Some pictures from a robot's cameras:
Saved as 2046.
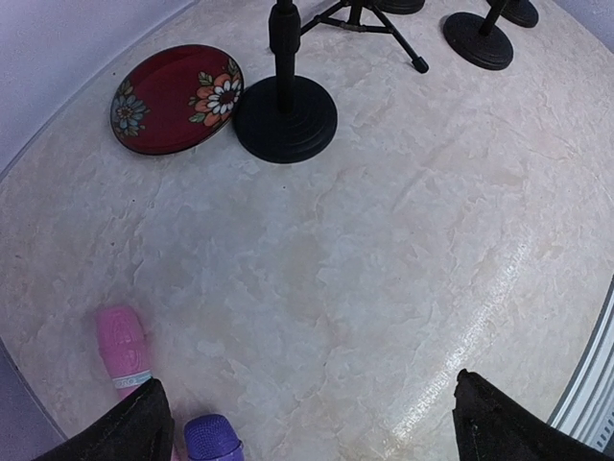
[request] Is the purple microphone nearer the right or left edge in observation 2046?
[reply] left
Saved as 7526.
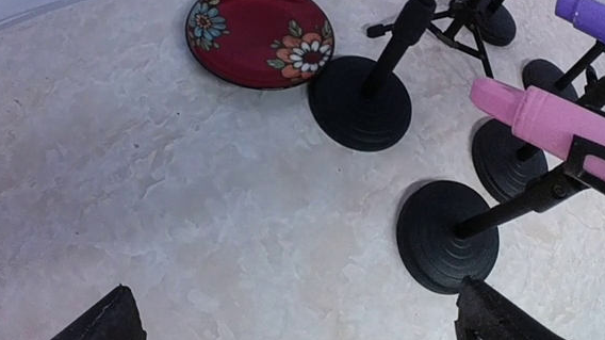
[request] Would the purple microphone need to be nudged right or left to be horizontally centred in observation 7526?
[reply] left
